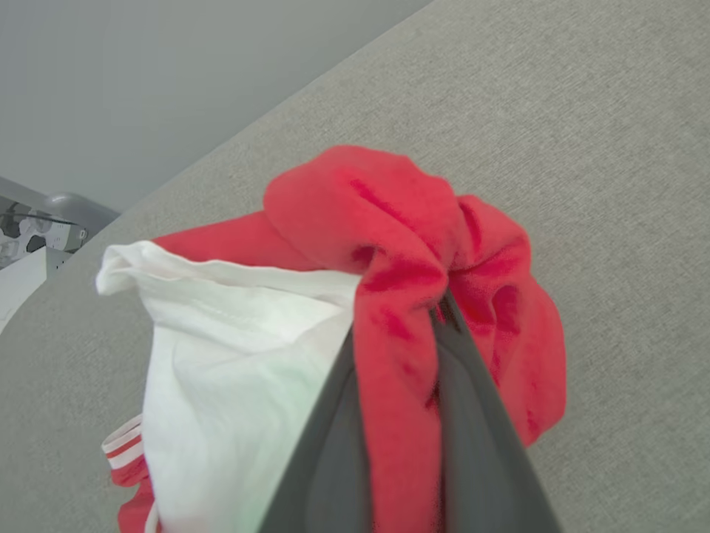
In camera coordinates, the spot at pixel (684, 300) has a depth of 16.1 cm.
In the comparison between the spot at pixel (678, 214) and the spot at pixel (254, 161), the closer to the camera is the spot at pixel (678, 214).
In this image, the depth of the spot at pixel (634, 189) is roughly 18.1 cm.
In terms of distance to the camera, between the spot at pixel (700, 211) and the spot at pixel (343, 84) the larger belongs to the spot at pixel (343, 84).
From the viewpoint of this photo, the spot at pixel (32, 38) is 34.7 cm away.
